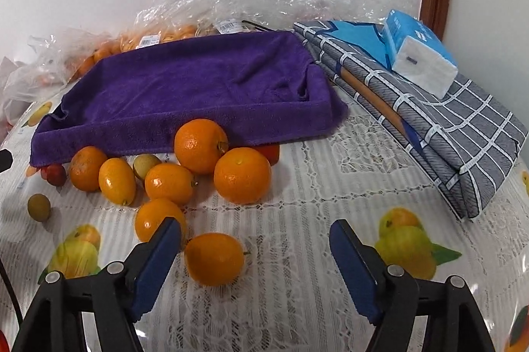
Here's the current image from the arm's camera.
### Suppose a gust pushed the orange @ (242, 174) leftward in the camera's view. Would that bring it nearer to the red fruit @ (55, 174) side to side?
yes

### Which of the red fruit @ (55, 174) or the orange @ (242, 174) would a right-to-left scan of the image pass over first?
the orange

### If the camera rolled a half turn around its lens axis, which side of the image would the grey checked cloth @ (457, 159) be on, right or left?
left

